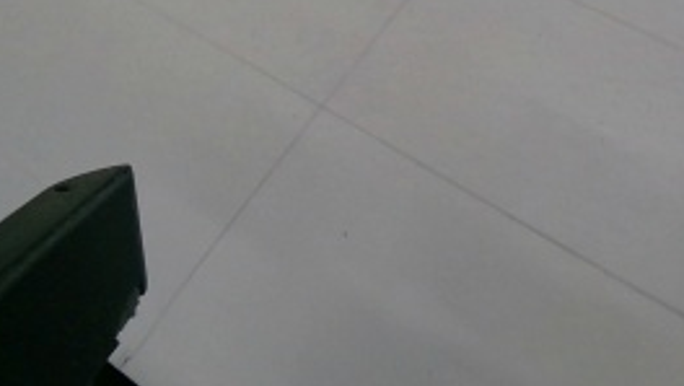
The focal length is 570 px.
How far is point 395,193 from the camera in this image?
194mm

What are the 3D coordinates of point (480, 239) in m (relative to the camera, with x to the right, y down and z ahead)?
(0.046, 0.015, 0.186)

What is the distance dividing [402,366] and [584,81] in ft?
0.399

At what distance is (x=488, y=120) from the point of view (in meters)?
0.201

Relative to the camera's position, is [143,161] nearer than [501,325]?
No

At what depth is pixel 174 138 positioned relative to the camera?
207 millimetres

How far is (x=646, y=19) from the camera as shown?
21.1cm

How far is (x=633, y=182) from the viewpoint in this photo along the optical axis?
0.189 m

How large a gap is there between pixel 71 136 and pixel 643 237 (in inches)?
8.06

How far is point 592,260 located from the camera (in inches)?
7.15

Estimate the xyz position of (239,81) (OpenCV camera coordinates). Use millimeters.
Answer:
(-38, -43, 213)

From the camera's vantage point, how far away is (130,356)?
182 mm

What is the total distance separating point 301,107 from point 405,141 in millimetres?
40

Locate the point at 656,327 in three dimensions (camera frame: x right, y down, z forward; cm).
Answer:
(9.8, 4.2, 17.3)

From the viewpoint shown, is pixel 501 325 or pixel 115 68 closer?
pixel 501 325

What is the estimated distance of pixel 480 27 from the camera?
0.214m

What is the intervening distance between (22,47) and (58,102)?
3.3 cm

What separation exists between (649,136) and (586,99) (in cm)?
2.5

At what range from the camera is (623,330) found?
6.84 inches

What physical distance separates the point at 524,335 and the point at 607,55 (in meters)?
0.110

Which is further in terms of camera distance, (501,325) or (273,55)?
(273,55)
